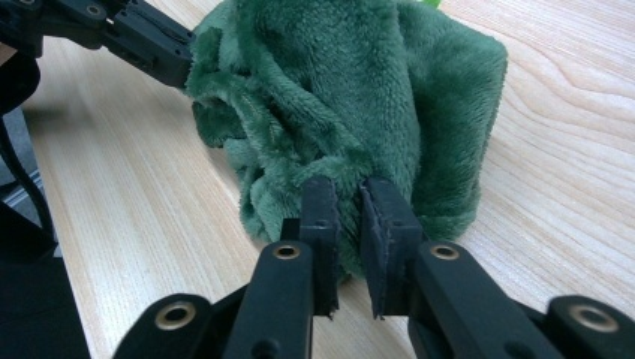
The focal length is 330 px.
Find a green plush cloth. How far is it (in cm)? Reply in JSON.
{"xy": [342, 90], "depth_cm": 10.0}
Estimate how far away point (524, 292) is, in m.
0.12
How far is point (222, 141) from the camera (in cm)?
16.2
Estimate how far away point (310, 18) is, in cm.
11.5
